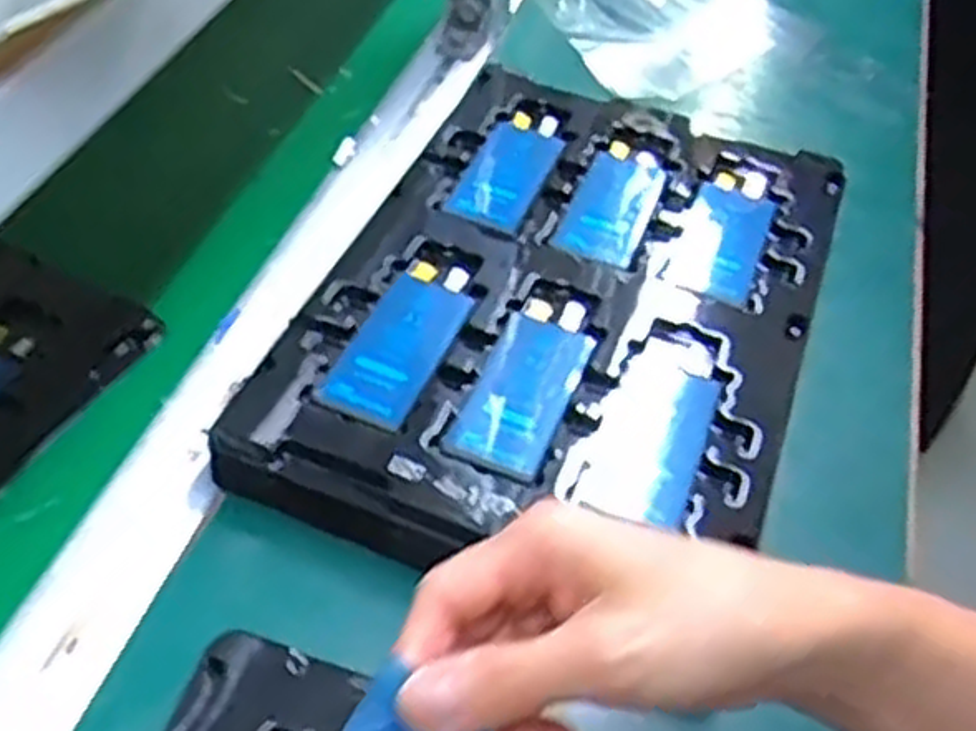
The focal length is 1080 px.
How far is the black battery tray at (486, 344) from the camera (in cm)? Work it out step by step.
Endpoints: (232, 396), (760, 537)
True size ~ 28.2 cm
Size in pixels = sqrt((760 - 232)**2 + (537 - 396)**2) = 547 px
Distance from the camera = focal length * true size / size in pixels = 1080 * 28.2 / 547 = 55.7 cm
